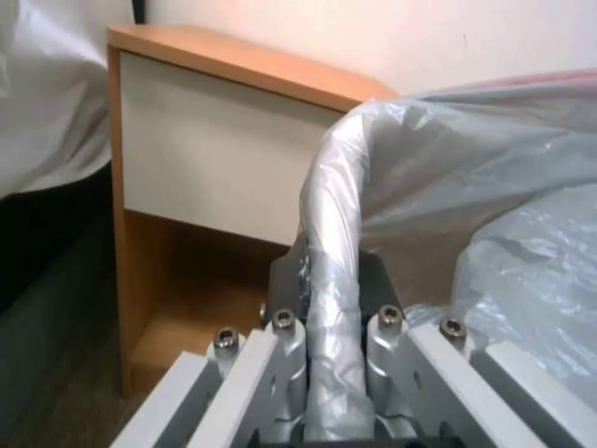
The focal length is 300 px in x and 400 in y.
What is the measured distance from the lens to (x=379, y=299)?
0.353ft

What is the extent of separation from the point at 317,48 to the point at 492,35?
358 millimetres

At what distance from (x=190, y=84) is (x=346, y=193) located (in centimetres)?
29.4

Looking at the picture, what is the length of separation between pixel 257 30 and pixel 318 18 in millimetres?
124

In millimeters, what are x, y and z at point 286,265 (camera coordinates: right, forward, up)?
(-4, 127, -11)

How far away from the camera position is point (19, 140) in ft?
0.971

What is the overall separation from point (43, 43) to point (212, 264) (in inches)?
18.23

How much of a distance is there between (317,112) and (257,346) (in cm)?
30.1

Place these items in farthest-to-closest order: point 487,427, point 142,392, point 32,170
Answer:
point 142,392 > point 32,170 > point 487,427

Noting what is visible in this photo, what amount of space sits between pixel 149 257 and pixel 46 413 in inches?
9.11

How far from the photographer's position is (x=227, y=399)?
0.073 metres

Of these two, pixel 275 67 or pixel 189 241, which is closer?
pixel 275 67

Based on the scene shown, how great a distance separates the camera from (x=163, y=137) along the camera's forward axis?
36.8 centimetres

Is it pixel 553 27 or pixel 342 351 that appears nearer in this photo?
pixel 342 351

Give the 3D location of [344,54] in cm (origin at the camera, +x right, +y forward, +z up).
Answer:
(10.0, 63.3, 27.5)

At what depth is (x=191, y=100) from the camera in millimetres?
352

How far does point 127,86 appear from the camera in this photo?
34.6cm

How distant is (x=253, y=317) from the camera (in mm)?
642

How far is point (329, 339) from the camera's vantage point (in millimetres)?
96

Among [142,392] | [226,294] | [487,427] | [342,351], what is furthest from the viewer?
[226,294]

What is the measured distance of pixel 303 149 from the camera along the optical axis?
0.376 m

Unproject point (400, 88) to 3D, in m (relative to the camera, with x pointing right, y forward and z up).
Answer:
(0.228, 0.666, 0.234)

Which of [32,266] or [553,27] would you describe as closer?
[32,266]
